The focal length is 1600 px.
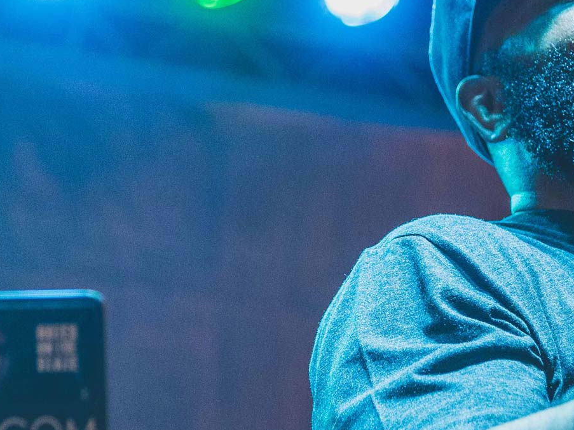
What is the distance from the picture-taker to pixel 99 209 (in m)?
4.12

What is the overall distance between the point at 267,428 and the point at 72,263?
647 millimetres

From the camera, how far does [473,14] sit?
206 centimetres

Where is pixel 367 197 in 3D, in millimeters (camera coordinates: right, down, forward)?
(221, -49, 4407)

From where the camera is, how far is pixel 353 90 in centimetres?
447

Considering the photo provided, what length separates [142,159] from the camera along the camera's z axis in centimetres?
420

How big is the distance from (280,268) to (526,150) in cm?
234

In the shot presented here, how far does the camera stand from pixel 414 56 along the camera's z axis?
4473 millimetres

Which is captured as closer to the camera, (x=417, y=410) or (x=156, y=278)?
(x=417, y=410)

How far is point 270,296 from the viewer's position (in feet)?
13.8

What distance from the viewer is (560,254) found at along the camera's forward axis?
66.8 inches

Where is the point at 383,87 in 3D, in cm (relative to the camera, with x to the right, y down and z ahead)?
(27, -36, 452)

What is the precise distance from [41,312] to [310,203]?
132 inches

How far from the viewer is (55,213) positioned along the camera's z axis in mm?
4085

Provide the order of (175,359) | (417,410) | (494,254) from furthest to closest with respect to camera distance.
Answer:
(175,359) > (494,254) > (417,410)

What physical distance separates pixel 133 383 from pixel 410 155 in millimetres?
1064

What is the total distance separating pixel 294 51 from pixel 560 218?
8.73 ft

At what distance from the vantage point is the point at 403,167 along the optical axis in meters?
4.50

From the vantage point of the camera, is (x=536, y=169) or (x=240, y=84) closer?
(x=536, y=169)

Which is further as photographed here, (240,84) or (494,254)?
(240,84)

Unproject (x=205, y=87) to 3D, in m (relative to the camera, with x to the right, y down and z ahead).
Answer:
(-0.22, -0.34, 4.32)

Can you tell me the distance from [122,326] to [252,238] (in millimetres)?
442

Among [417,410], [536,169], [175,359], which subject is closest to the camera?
[417,410]
